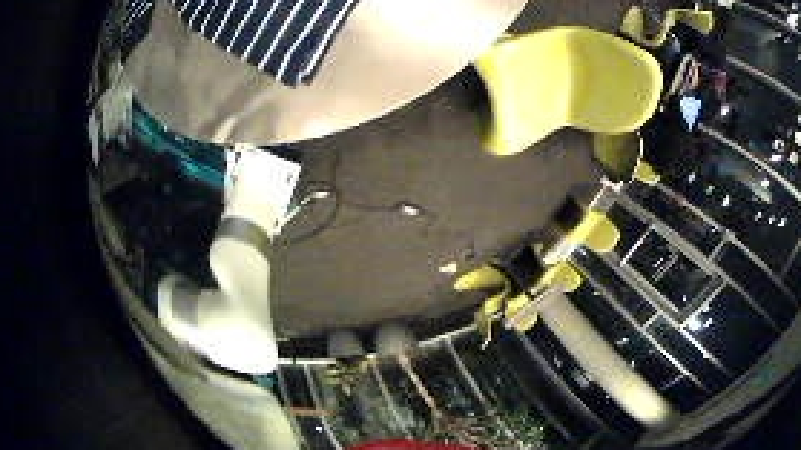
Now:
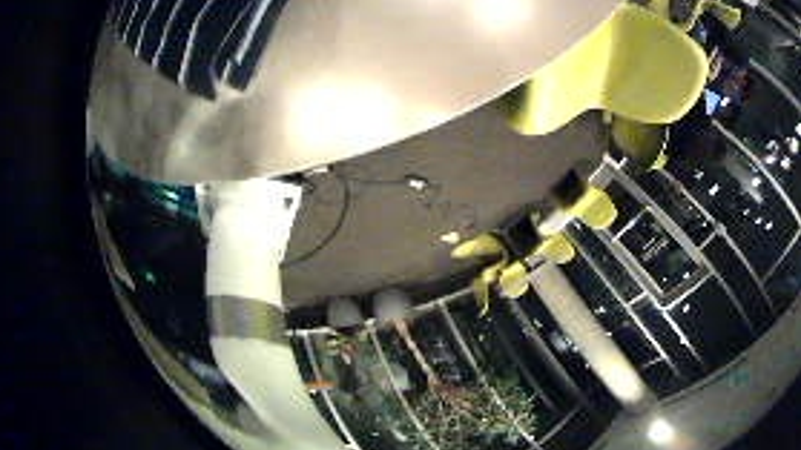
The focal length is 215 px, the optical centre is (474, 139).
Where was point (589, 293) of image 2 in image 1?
[602, 321]
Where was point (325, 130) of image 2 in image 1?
[314, 116]
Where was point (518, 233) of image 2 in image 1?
[520, 264]
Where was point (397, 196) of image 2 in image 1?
[393, 222]
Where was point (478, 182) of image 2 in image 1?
[471, 209]
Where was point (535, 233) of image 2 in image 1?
[539, 263]
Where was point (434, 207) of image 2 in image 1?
[431, 235]
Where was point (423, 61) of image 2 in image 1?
[363, 81]
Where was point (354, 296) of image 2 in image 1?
[355, 329]
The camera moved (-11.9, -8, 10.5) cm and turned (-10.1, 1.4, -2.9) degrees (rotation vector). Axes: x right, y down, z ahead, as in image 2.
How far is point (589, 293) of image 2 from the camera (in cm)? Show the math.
Same point in image 1: (602, 321)
Lens distortion: too large to triangulate
Depth by eye ≈ 485.0 cm
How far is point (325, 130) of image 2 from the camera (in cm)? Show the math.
Same point in image 1: (314, 116)
Lens distortion: too large to triangulate
Depth by eye ≈ 13.5 cm
